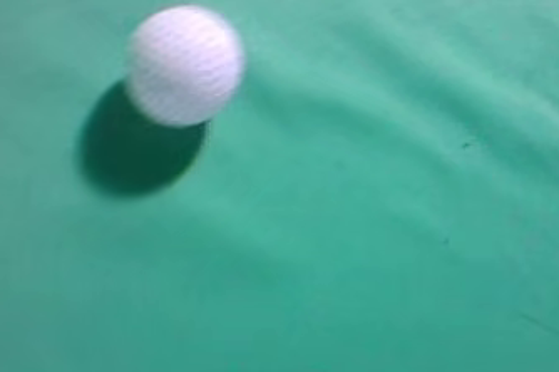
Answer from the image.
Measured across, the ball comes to 3.9 cm.
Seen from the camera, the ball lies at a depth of 27.3 cm.
